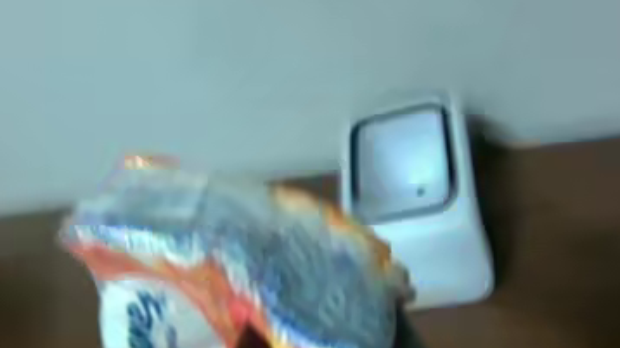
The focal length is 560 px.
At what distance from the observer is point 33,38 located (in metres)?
0.51

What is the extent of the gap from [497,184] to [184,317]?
35.6 centimetres

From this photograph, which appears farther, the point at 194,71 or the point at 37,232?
the point at 37,232

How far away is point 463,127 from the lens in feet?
1.14

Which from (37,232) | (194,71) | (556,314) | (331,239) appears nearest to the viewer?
(331,239)

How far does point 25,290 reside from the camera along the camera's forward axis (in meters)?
0.59

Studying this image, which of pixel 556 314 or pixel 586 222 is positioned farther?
pixel 586 222

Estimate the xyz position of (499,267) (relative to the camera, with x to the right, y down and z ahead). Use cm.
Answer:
(12.1, 6.0, 36.1)

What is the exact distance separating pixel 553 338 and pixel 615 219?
0.299ft

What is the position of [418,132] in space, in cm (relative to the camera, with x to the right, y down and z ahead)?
(7.0, -2.7, 36.1)

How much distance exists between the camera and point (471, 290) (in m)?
0.34

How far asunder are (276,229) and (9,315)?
0.58 meters

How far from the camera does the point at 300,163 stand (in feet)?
1.69

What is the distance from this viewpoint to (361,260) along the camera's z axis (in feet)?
0.28

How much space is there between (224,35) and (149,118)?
144 mm

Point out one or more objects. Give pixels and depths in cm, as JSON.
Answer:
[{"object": "scanner", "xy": [423, 191], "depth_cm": 34.3}, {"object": "blurred packet", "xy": [232, 296], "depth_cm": 8.4}]

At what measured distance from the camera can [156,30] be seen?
0.46 m

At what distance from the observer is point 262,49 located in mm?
436
